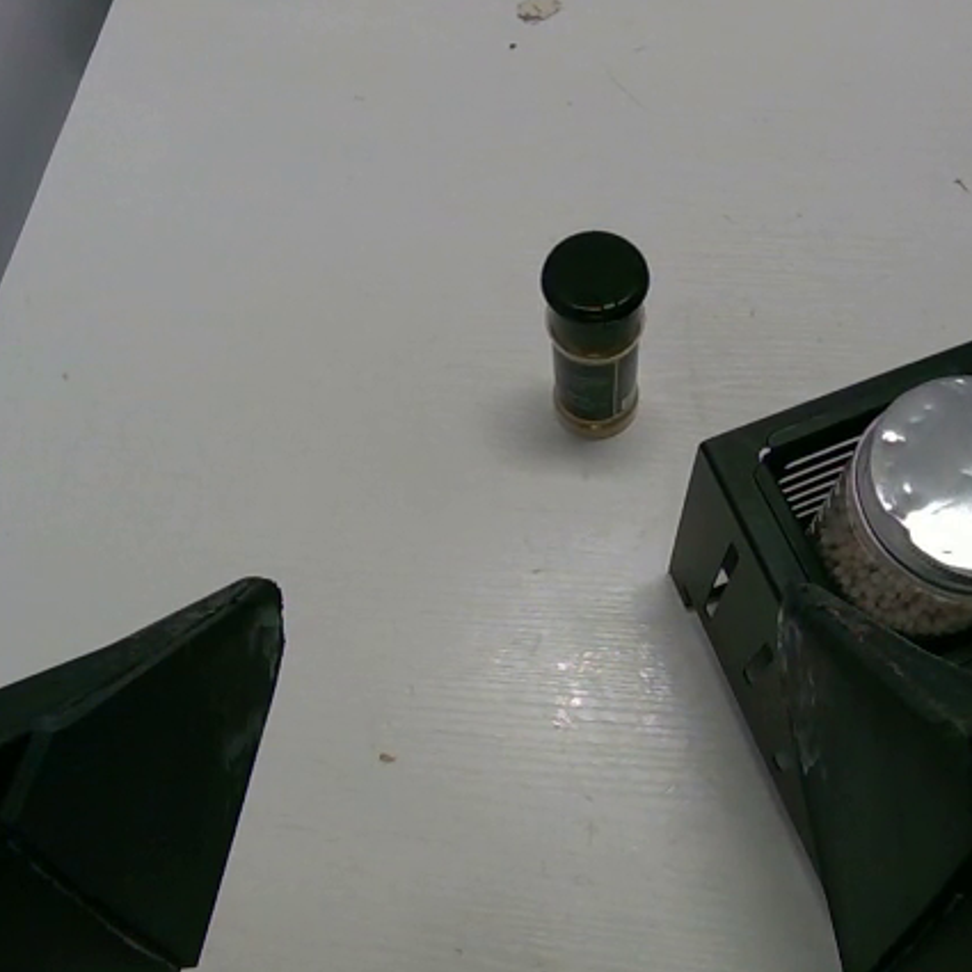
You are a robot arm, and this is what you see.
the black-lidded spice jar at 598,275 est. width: 3.6 cm
